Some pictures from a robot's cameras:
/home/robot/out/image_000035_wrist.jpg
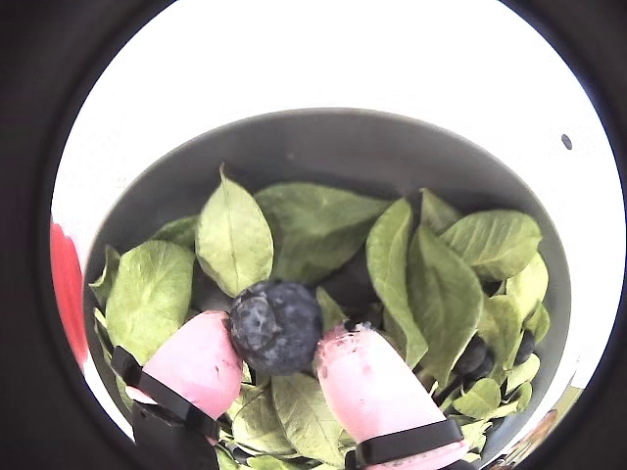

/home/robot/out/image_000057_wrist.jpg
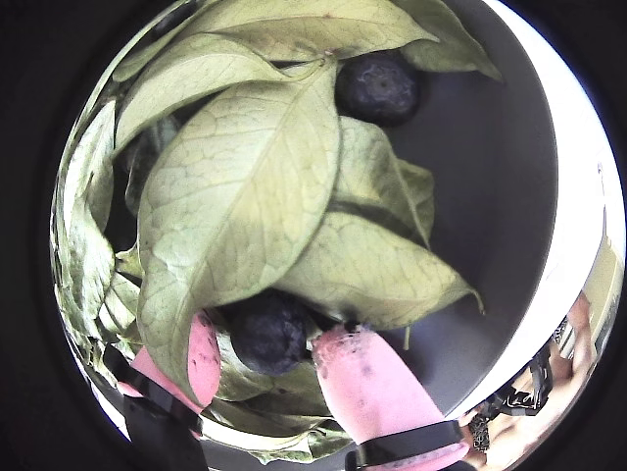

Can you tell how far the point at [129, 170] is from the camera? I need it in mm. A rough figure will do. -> 93 millimeters
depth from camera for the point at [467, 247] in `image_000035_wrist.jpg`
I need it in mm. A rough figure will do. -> 118 millimeters
